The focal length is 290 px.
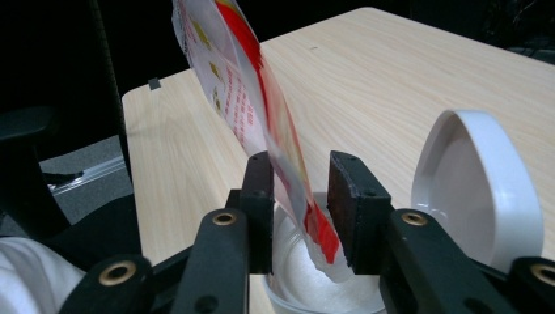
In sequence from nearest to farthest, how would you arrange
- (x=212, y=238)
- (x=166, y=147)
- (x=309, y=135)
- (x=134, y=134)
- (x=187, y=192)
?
(x=212, y=238)
(x=187, y=192)
(x=309, y=135)
(x=166, y=147)
(x=134, y=134)

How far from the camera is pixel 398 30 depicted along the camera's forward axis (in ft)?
1.848

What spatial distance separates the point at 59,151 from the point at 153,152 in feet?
3.752

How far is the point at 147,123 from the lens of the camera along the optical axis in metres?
0.468

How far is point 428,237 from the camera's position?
0.064 meters

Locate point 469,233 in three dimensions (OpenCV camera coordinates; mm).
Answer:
(82, 33, 121)

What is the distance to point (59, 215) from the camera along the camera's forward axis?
0.506 metres

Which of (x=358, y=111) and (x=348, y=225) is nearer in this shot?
(x=348, y=225)

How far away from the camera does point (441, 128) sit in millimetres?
131

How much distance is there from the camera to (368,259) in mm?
80

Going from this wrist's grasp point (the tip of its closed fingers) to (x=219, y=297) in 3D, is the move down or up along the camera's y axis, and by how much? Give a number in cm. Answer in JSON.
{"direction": "down", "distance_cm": 1.8}

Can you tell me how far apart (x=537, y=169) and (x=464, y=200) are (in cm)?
24.7

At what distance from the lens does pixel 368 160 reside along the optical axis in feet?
1.099

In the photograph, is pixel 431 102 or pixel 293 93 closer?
pixel 431 102

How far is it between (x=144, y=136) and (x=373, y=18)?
531mm

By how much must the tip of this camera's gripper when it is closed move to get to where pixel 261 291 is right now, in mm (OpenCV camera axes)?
(-23, 111, 136)

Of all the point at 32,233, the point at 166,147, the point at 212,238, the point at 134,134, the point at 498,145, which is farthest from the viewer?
the point at 32,233

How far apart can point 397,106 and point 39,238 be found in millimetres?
633

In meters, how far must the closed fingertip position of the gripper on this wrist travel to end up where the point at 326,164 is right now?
0.234

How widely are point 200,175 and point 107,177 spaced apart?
3.761 ft

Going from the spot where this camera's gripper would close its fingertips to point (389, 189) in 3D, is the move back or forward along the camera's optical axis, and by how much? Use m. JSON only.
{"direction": "forward", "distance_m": 0.189}

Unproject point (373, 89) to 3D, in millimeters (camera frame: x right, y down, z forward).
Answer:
(147, -102, 434)

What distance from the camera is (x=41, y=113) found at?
423mm

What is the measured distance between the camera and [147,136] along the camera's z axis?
17.39 inches

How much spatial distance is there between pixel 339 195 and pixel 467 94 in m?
0.397

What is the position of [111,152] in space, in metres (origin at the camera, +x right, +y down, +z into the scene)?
(-0.814, -0.021, 1.395)

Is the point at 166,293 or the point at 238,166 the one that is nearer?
the point at 166,293
